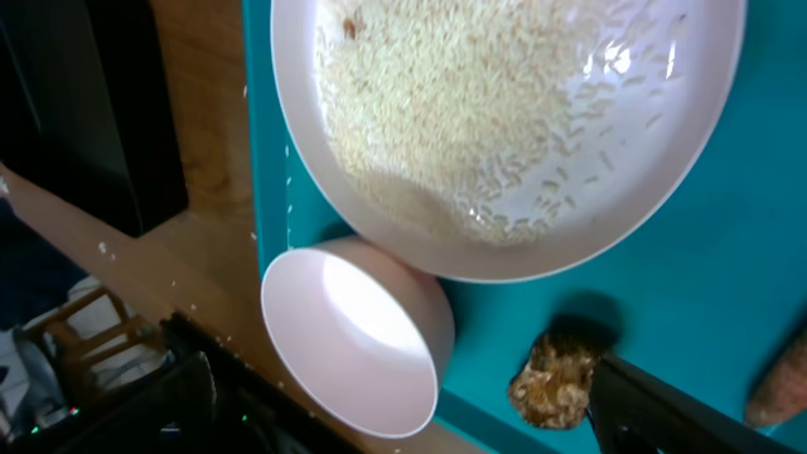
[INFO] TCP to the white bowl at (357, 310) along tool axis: 151mm
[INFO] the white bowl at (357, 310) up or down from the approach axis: Down
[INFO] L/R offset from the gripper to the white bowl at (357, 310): Left 29mm
